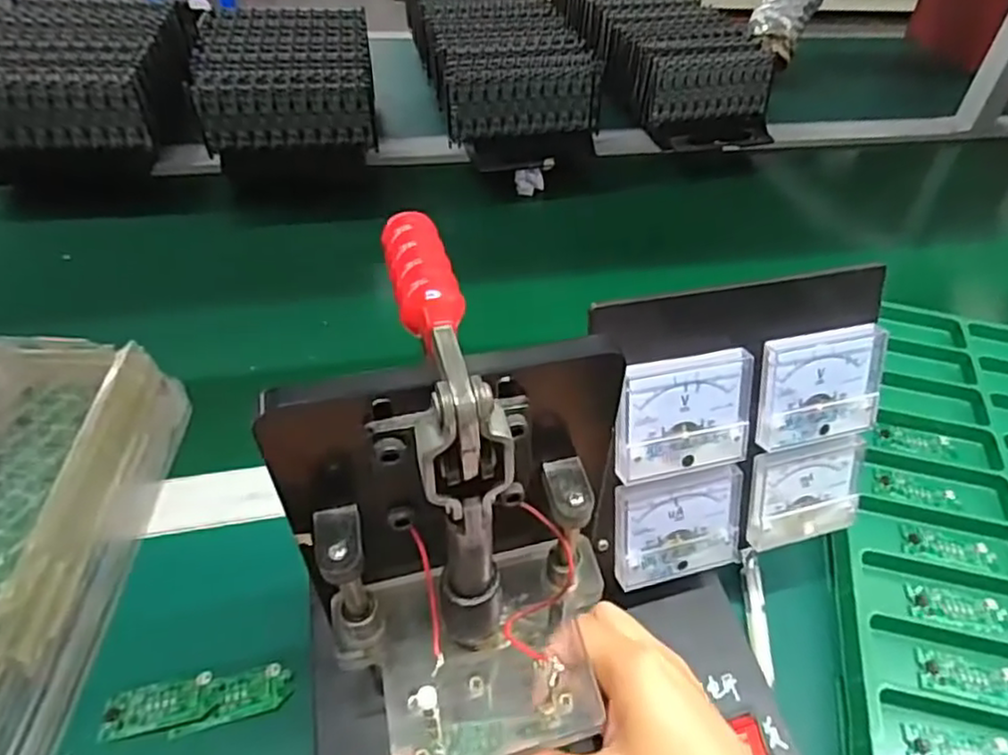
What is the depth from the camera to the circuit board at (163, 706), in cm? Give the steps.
Edge pixels: (99, 725), (215, 698)
Physical size parallel to the image plane ≈ 6.2 cm
Size in the image = sqrt((215 - 99)^2 + (725 - 698)^2) = 119 px
Focal length ≈ 680 px
Distance = focal length * physical size / size in the image = 680 * 6.2 / 119 = 35.4 cm
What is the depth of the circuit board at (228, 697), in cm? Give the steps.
Edge pixels: (167, 731), (290, 695)
Physical size parallel to the image plane ≈ 6.9 cm
Size in the image = sqrt((290 - 167)^2 + (731 - 695)^2) = 128 px
Distance = focal length * physical size / size in the image = 680 * 6.9 / 128 = 36.7 cm
